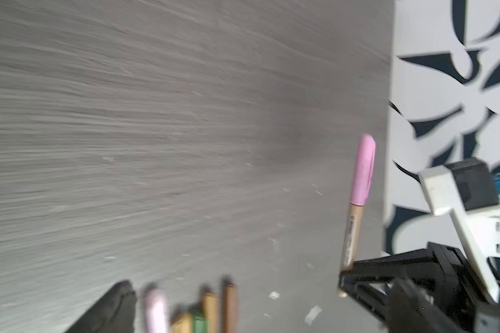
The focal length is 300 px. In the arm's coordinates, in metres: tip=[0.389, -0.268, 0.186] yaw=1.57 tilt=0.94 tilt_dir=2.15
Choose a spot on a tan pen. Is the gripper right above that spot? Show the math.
Tan pen: at (230, 294)
Spot straight below the gripper: (65, 206)
Error right in the picture ≈ 0.147 m
Error up in the picture ≈ -0.112 m
Picture right, in the arm's axes = (cos(yaw), sin(yaw)) = (cos(1.57), sin(1.57)) = (0.001, 1.000)
Picture up, in the arm's axes = (-sin(yaw), cos(yaw)) = (-1.000, 0.001)
Move = error right × picture right + error up × picture up = 0.147 × (0.001, 1.000) + (-0.112) × (-1.000, 0.001) = (0.112, 0.147) m
Target = tip + move = (0.389, -0.268) + (0.112, 0.147) = (0.501, -0.121) m
Distance to move = √(0.112² + 0.147²) = 0.185 m
Lined up (within 0.02 m)? 0.185 ≥ 0.02, so no
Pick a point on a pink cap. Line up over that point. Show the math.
Pink cap: at (363, 175)
Spot straight below the gripper: (65, 206)
Error right in the picture ≈ 0.195 m
Error up in the picture ≈ 0.008 m
Picture right, in the arm's axes = (cos(yaw), sin(yaw)) = (cos(1.57), sin(1.57)) = (0.001, 1.000)
Picture up, in the arm's axes = (-sin(yaw), cos(yaw)) = (-1.000, 0.001)
Move = error right × picture right + error up × picture up = 0.195 × (0.001, 1.000) + 0.008 × (-1.000, 0.001) = (-0.008, 0.195) m
Target = tip + move = (0.389, -0.268) + (-0.008, 0.195) = (0.381, -0.073) m
Distance to move = √((-0.008)² + 0.195²) = 0.195 m
Already lined up (within 0.02 m)? 0.195 ≥ 0.02, so no
